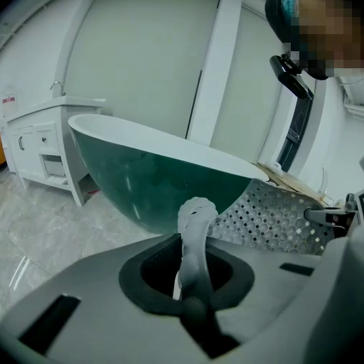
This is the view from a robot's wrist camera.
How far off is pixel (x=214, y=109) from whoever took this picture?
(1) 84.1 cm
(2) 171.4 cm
(1)
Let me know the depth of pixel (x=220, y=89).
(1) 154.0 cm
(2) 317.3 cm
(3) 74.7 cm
(3)
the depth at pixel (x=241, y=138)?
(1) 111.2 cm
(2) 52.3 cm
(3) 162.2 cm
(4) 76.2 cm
(1)
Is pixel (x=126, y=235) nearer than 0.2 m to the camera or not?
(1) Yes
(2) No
(2)
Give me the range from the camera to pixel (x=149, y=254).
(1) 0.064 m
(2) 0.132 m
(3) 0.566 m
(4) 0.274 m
(1)
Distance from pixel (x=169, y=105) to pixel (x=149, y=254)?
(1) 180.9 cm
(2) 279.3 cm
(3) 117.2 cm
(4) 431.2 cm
(3)
